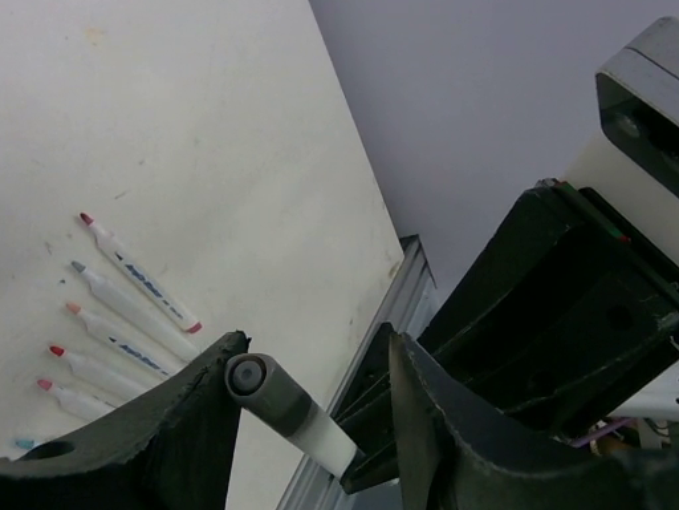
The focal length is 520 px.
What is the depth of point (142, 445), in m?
0.074
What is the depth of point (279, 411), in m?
0.127
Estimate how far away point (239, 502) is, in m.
0.386
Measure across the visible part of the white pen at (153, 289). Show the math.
Real size: about 11.3 cm
Edges: (80, 214), (195, 332)
Apparent size = sqrt((195 - 80)^2 + (332 - 214)^2) = 165 px
